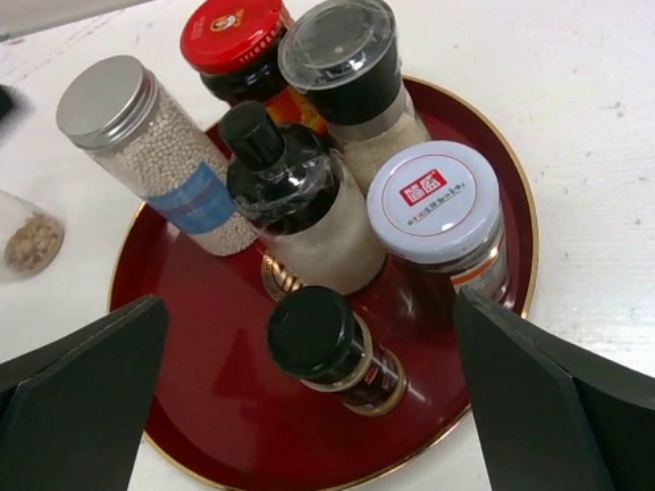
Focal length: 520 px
Operator: does the camera sit more than 500 mm from the red-capped jar near 234,27
Robot: No.
Operator: How far away from the viewer does the round red plate near 199,392 sit? No need to be exact. Answer in a sentence.
Robot: Its depth is about 349 mm.
Operator: If you stretched a string from the red-capped jar near 234,27 straight to the small black-capped jar near 311,332, how long would it be? No need to be exact. Answer in a sentence.
Robot: The distance is about 179 mm.
Operator: Tell me the distance between the camera and the white-lidded jar near 433,200. No need to be exact. Answer in a sentence.
Robot: I'd say 239 mm.
Operator: Could you figure out which of the grey-lidded grinder near 339,44 and the spot at 588,246 is farther away? Answer in a sentence.
Robot: The spot at 588,246 is the farther one.
Operator: Hey, which is nearer the camera, the spot at 291,462 or the black-capped bottle near 256,140? Answer in a sentence.
Robot: That would be the black-capped bottle near 256,140.
